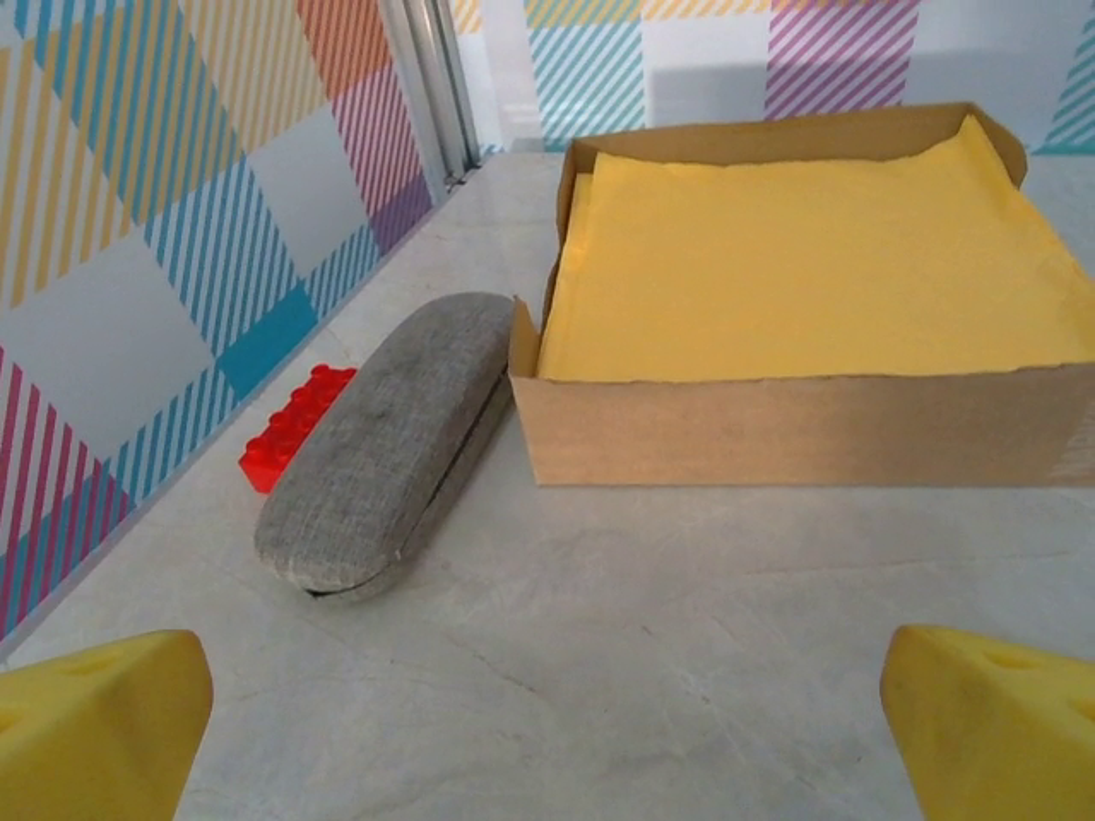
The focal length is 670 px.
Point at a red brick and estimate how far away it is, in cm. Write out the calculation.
Location: (291, 428)
Edges: (249, 481), (332, 366)
Apparent span = √((332 − 249)² + (481 − 366)²) = 142 px
Physical span ≈ 6.2 cm
Distance from the camera = focal length × physical span / apparent span = 670 × 6.2 / 142 = 29.3 cm
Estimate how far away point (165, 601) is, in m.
0.255
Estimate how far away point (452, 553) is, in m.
0.251
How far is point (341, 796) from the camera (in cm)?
19.3
